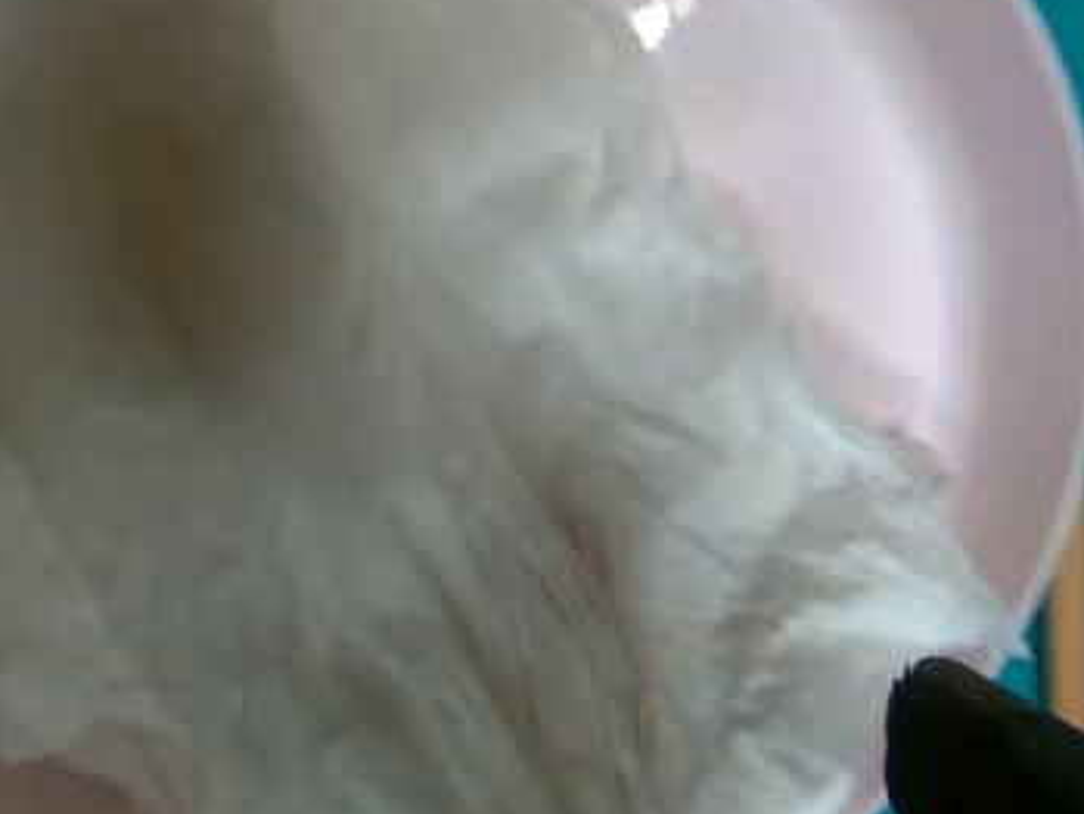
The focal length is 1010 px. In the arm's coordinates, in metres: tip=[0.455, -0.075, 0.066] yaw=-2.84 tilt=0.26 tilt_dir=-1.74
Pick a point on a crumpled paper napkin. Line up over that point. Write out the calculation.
Crumpled paper napkin: at (321, 464)
Where the gripper would land: (397, 507)
Error right in the image ≈ -0.011 m
Error up in the image ≈ 0.006 m
Image right, in the arm's axes = (cos(yaw), sin(yaw)) = (cos(-2.84), sin(-2.84)) = (-0.955, -0.297)
Image up, in the arm's axes = (-sin(yaw), cos(yaw)) = (0.297, -0.955)
Move = error right * image right + error up * image up = -0.011 * (-0.955, -0.297) + 0.006 * (0.297, -0.955) = (0.012, -0.002) m
Target = tip + move = (0.455, -0.075) + (0.012, -0.002) = (0.467, -0.077) m
Distance to move = sqrt(0.012^2 + (-0.002)^2) = 0.012 m
Lined up to begin with (within 0.02 m)? 0.012 < 0.02, so yes
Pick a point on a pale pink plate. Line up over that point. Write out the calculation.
Pale pink plate: at (908, 153)
Where the gripper would land: (397, 507)
Error right in the image ≈ 0.078 m
Error up in the image ≈ 0.049 m
Image right, in the arm's axes = (cos(yaw), sin(yaw)) = (cos(-2.84), sin(-2.84)) = (-0.955, -0.297)
Image up, in the arm's axes = (-sin(yaw), cos(yaw)) = (0.297, -0.955)
Move = error right * image right + error up * image up = 0.078 * (-0.955, -0.297) + 0.049 * (0.297, -0.955) = (-0.060, -0.070) m
Target = tip + move = (0.455, -0.075) + (-0.060, -0.070) = (0.395, -0.145) m
Distance to move = sqrt((-0.060)^2 + (-0.070)^2) = 0.092 m
Lined up to begin with (within 0.02 m)? 0.092 >= 0.02, so no
